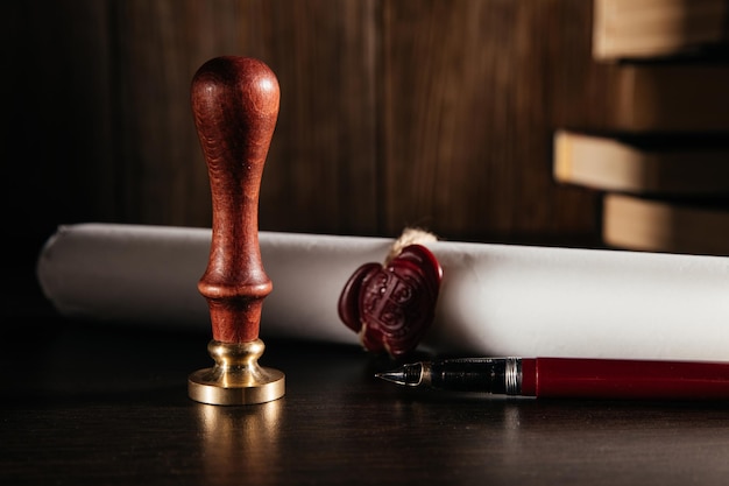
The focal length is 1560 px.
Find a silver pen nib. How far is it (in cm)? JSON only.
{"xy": [404, 374], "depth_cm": 39.7}
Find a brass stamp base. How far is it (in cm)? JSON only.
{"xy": [235, 377], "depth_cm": 40.1}
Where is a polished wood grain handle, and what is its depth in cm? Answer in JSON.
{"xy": [235, 187], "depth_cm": 39.3}
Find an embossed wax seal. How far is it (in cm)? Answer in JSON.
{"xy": [393, 301], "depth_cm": 43.1}
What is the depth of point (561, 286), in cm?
42.4
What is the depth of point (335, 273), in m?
0.454
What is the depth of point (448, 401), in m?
0.399
